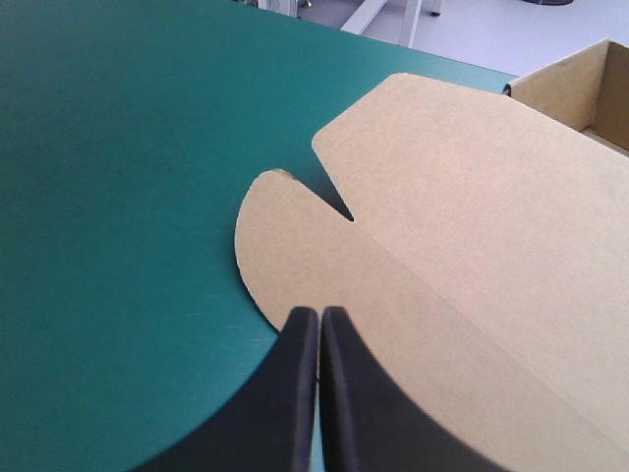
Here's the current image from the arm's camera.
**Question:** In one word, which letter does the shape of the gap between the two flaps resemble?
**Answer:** V

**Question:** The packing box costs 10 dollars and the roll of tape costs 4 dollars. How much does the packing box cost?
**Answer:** 10 dollars

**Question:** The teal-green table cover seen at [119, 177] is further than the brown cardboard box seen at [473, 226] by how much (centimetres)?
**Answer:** 9.4cm

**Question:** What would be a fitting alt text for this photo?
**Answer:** A brown cardboard box with its flaps folded out rests on a teal surface in front of a dark gripper.

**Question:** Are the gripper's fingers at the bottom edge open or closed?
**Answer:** The gripper is closed, with its fingers side by side.

